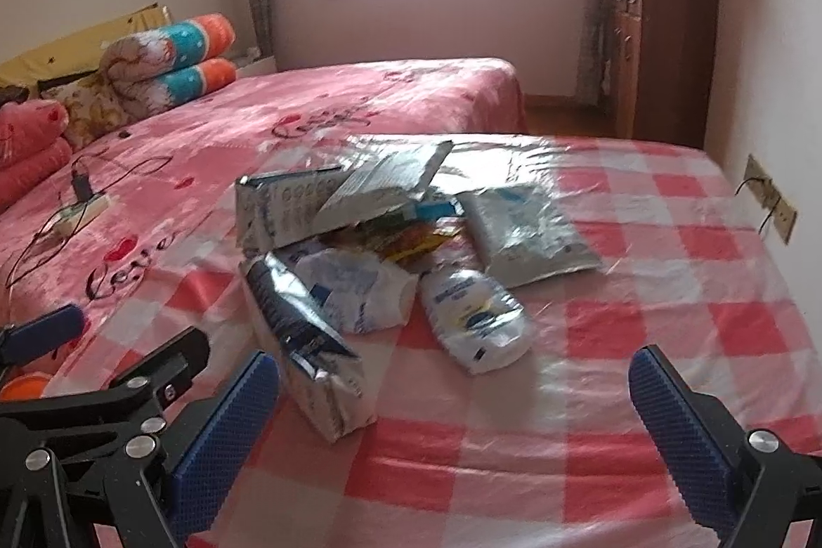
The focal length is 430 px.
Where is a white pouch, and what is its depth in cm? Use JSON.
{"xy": [471, 315], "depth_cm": 27.8}
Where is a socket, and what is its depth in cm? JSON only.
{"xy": [773, 203], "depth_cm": 88.4}
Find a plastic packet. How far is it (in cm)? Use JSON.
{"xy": [527, 235], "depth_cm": 34.6}
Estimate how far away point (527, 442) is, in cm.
21.1
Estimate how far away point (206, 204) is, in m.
0.713
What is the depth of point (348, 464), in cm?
20.4
